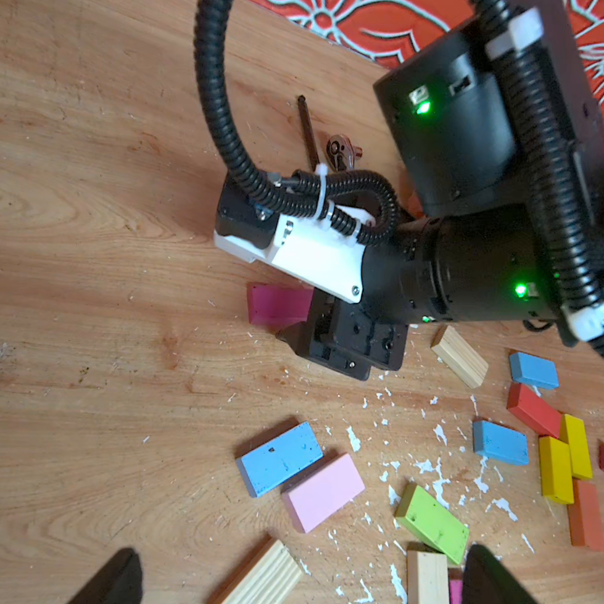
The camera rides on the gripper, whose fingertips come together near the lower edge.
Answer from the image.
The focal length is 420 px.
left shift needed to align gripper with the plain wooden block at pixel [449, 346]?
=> no
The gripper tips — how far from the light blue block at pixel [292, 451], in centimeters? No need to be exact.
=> The fingertips are 22 centimetres from the light blue block at pixel [292, 451].
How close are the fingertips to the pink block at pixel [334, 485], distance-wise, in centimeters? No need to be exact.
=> It's 23 centimetres.
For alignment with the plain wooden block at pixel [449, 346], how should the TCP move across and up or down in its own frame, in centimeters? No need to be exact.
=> To center the plain wooden block at pixel [449, 346] on the tool axis, the gripper moves 15 centimetres right and 11 centimetres down.
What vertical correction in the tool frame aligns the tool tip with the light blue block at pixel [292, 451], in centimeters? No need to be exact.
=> In the gripper's own frame, the vertical correction needed to align with the light blue block at pixel [292, 451] is 13 centimetres down.
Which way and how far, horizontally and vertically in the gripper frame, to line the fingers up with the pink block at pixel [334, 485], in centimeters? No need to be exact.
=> To center the pink block at pixel [334, 485] on the tool axis, the gripper moves 2 centimetres right and 15 centimetres down.
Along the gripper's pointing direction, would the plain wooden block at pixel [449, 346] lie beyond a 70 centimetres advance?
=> no
